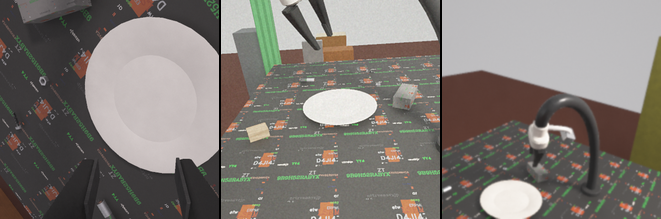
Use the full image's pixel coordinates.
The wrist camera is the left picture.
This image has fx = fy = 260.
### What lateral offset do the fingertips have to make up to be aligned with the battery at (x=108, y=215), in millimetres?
59 mm left, roughly.

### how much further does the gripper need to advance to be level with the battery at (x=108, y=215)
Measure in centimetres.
I'd say 26.3 cm.

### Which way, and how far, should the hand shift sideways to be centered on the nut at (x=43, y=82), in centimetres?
My estimate is 18.0 cm left.

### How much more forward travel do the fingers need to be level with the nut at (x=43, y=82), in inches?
It's 14.1 in.

